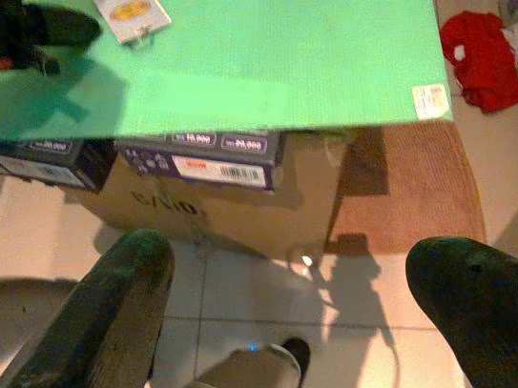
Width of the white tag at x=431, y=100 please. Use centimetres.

2.4

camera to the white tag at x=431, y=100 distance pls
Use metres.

0.287

